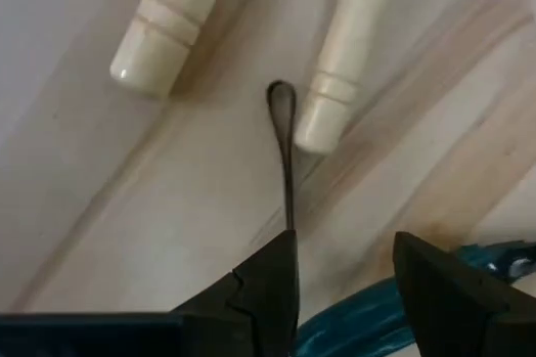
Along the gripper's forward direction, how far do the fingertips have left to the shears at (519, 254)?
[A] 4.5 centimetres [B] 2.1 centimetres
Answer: A
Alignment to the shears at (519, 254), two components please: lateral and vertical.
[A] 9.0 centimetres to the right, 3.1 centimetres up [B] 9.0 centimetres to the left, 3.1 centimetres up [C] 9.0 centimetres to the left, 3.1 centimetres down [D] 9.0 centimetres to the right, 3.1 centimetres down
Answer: D
